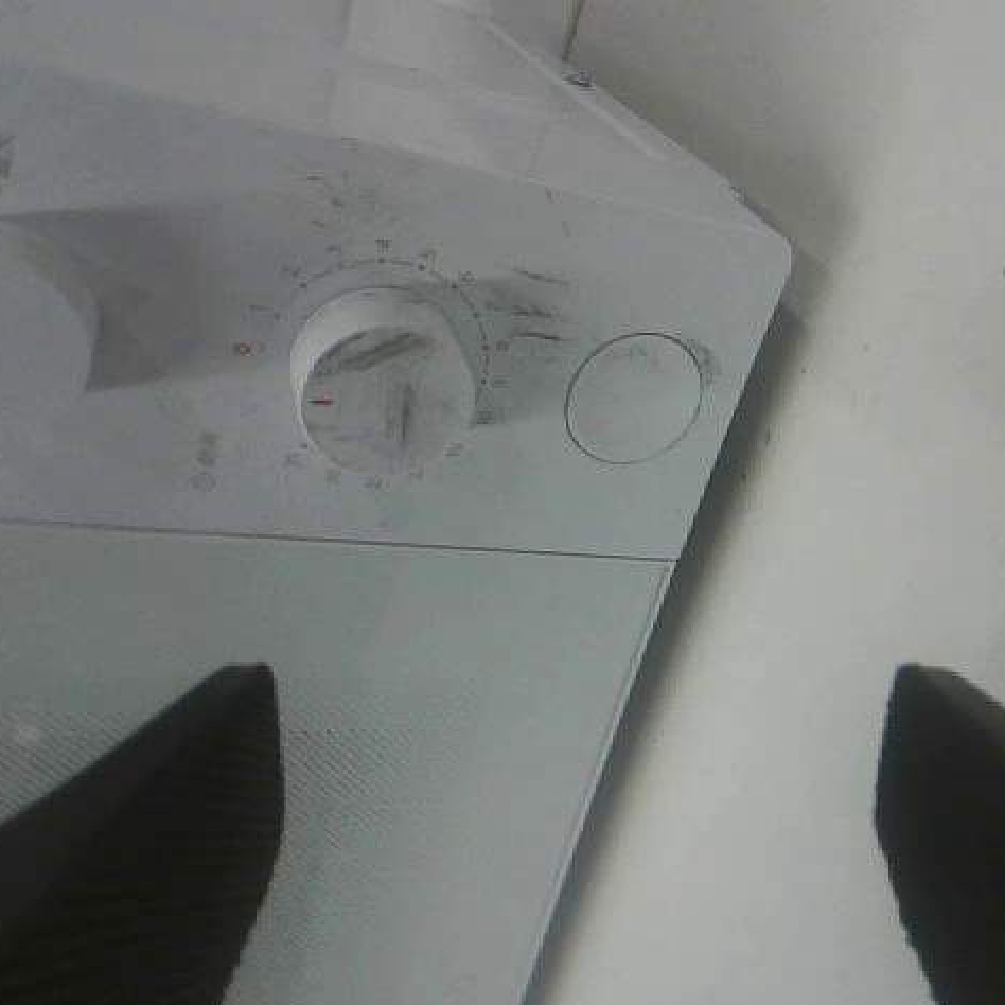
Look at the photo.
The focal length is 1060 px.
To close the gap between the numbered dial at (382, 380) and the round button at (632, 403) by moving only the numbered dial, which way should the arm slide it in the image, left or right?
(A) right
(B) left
A

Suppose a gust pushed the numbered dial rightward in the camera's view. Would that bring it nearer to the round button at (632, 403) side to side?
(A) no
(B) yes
B

